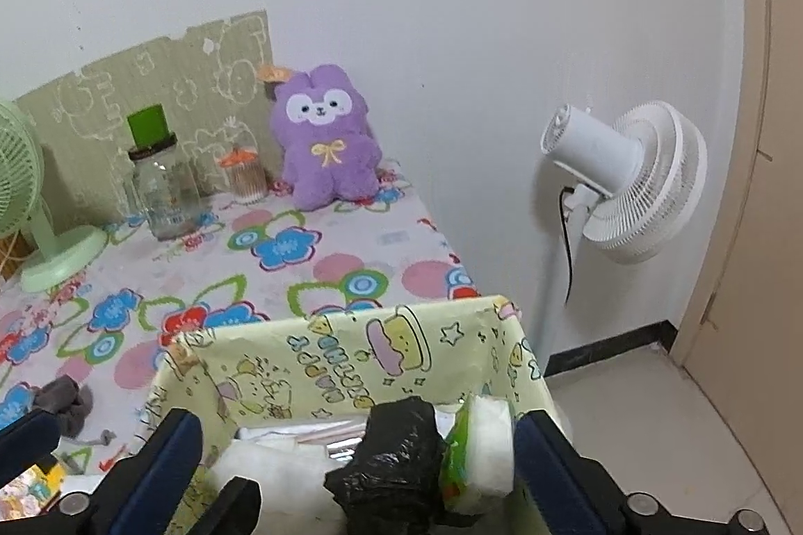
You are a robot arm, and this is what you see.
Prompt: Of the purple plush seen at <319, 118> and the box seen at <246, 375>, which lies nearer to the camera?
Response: the box

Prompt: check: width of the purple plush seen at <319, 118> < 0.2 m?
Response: yes

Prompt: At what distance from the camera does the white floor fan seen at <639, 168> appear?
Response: 0.540 m

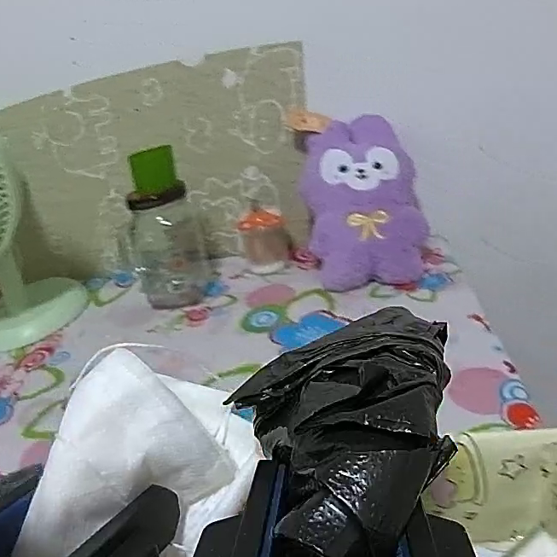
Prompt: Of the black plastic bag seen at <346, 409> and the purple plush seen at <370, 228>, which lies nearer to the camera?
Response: the black plastic bag

